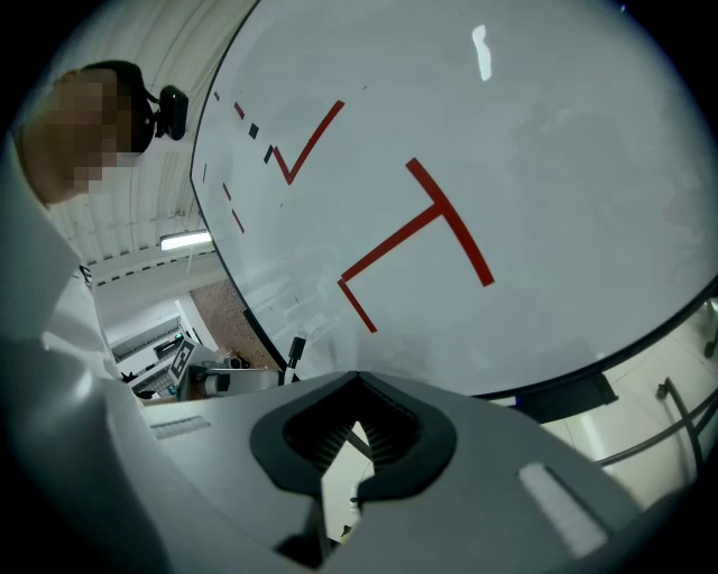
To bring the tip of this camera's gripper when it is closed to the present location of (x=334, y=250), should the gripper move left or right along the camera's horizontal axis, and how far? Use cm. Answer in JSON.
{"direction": "left", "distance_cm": 2.4}

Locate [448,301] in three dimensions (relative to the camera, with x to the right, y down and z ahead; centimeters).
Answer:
(8.3, 1.4, 15.2)

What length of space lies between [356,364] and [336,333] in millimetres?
65

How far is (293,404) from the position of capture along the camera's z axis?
0.207 ft

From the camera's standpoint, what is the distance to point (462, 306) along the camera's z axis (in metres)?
0.146

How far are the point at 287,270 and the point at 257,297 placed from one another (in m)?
0.175

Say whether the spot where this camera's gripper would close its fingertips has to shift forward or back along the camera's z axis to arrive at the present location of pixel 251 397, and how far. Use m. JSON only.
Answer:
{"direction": "back", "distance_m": 0.045}

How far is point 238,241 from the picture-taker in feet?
1.048

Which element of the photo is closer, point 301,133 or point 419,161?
point 419,161

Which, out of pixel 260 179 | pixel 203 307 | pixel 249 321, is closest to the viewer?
pixel 260 179

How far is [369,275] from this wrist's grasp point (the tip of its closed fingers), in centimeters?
10.3

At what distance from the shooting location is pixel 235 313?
3.179 meters

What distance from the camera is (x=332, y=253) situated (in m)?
0.200

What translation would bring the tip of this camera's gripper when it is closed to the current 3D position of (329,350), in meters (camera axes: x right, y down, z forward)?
(-0.051, 0.062, 0.183)

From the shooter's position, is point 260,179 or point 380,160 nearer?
point 380,160

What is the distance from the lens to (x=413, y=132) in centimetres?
10.8

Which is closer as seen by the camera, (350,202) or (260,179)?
(350,202)

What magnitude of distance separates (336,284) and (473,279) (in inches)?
6.13

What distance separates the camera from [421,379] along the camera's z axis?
20.7cm

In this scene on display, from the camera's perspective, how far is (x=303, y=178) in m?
0.178

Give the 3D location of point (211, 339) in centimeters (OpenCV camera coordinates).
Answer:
(-409.0, 144.9, 362.8)

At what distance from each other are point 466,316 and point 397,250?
9.3 centimetres

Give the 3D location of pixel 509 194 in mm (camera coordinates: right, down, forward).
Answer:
(111, -69, 93)

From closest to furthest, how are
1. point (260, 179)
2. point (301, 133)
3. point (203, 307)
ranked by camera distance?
point (301, 133) < point (260, 179) < point (203, 307)

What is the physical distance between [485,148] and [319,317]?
284 mm

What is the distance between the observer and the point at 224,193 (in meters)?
0.289

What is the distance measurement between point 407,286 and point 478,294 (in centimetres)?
6.7
